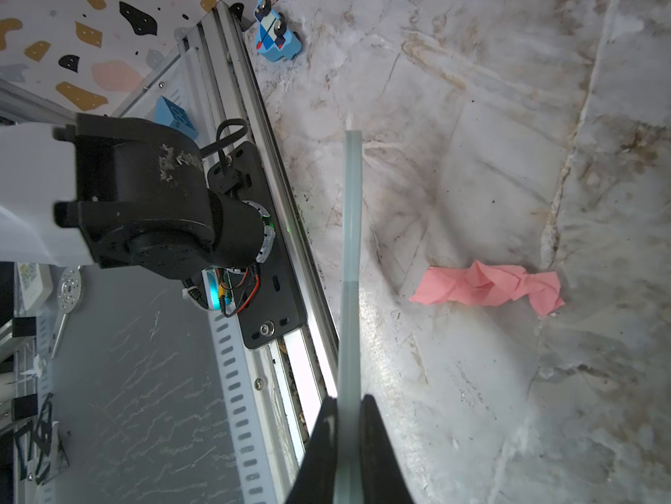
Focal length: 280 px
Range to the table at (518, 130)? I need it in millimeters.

205 mm

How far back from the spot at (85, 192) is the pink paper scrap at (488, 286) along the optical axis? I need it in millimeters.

36 mm

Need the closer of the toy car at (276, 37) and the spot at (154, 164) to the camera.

the spot at (154, 164)

